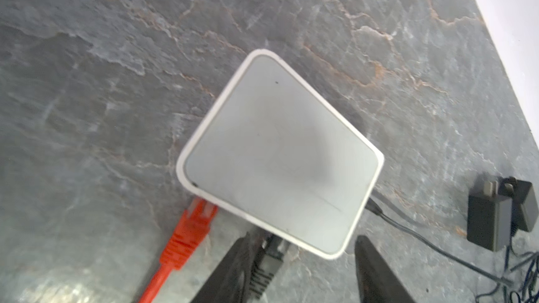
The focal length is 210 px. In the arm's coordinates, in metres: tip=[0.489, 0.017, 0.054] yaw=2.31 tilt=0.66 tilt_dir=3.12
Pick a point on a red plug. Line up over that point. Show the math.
Red plug: pixel (193, 225)
Spot straight below the gripper: (277, 232)
Gap right in the picture ≈ -0.040 m
Gap up in the picture ≈ 0.009 m
Picture right, in the arm's axes = (cos(yaw), sin(yaw)) = (cos(2.31), sin(2.31)) = (-0.674, 0.739)
Picture up, in the arm's axes = (-sin(yaw), cos(yaw)) = (-0.739, -0.674)
Move = gap right × picture right + gap up × picture up = -0.040 × (-0.674, 0.739) + 0.009 × (-0.739, -0.674) = (0.020, -0.036) m
Goal = tip + move = (0.489, 0.017) + (0.020, -0.036) = (0.509, -0.019) m
Distance to move = √(0.020² + (-0.036)²) = 0.041 m
Lined up already (within 0.02 m)? 0.041 ≥ 0.02, so no
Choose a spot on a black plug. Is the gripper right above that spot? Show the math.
Black plug: pixel (268, 259)
Spot straight below the gripper: (277, 232)
Gap right in the picture ≈ -0.003 m
Gap up in the picture ≈ -0.016 m
Picture right, in the arm's axes = (cos(yaw), sin(yaw)) = (cos(2.31), sin(2.31)) = (-0.674, 0.739)
Picture up, in the arm's axes = (-sin(yaw), cos(yaw)) = (-0.739, -0.674)
Move = gap right × picture right + gap up × picture up = -0.003 × (-0.674, 0.739) + (-0.016) × (-0.739, -0.674) = (0.014, 0.009) m
Goal = tip + move = (0.489, 0.017) + (0.014, 0.009) = (0.503, 0.026) m
Distance to move = √(0.014² + 0.009²) = 0.017 m
Lined up (within 0.02 m)? 0.017 < 0.02, so yes
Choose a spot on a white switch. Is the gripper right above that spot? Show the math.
White switch: pixel (279, 154)
Spot straight below the gripper: (277, 232)
Gap right in the picture ≈ 0.000 m
Gap up in the picture ≈ 0.039 m
Picture right, in the arm's axes = (cos(yaw), sin(yaw)) = (cos(2.31), sin(2.31)) = (-0.674, 0.739)
Picture up, in the arm's axes = (-sin(yaw), cos(yaw)) = (-0.739, -0.674)
Move = gap right × picture right + gap up × picture up = 0.000 × (-0.674, 0.739) + 0.039 × (-0.739, -0.674) = (-0.029, -0.026) m
Goal = tip + move = (0.489, 0.017) + (-0.029, -0.026) = (0.460, -0.009) m
Distance to move = √((-0.029)² + (-0.026)²) = 0.039 m
Lined up (within 0.02 m)? 0.039 ≥ 0.02, so no
